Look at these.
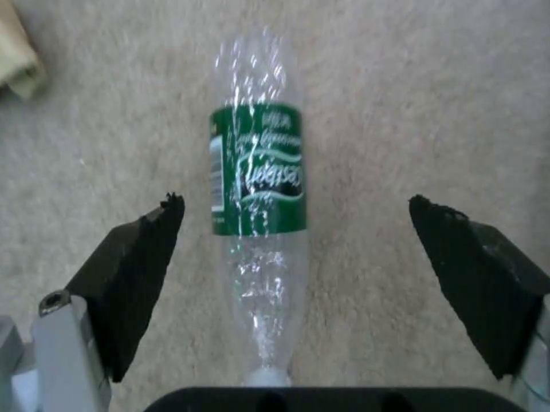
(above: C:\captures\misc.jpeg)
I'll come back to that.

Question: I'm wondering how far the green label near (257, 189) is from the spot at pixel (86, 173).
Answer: 149 mm.

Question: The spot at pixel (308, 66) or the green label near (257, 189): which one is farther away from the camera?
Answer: The spot at pixel (308, 66).

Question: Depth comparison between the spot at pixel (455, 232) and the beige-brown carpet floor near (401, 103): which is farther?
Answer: The beige-brown carpet floor near (401, 103).

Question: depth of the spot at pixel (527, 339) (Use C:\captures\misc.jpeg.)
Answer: 73 mm.

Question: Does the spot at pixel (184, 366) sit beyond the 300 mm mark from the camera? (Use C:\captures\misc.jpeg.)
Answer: No.

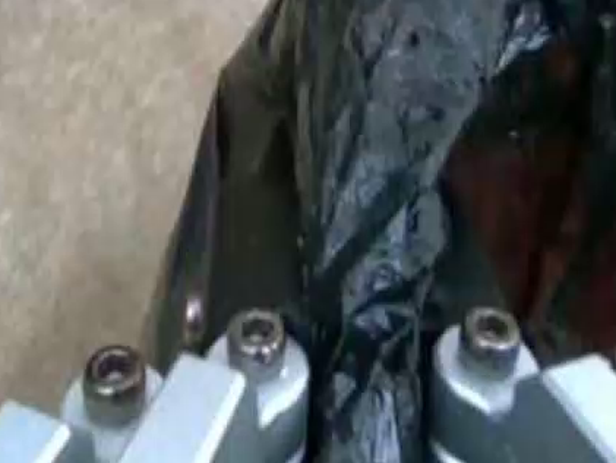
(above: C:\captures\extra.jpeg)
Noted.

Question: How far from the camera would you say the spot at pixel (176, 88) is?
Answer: 477 mm.

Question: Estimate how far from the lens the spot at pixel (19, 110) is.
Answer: 405 mm.

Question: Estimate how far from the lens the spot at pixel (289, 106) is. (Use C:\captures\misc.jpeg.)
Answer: 148 mm.

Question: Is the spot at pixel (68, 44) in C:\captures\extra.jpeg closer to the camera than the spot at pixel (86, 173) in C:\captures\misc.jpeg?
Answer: No.

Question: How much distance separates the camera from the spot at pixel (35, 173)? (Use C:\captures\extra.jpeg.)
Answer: 400 mm.

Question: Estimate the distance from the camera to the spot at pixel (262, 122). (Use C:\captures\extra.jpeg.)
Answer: 126 mm.

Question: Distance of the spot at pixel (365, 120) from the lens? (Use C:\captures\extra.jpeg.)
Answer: 103 mm.

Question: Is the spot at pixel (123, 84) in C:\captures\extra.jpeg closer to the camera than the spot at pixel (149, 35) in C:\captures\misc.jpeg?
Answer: No.

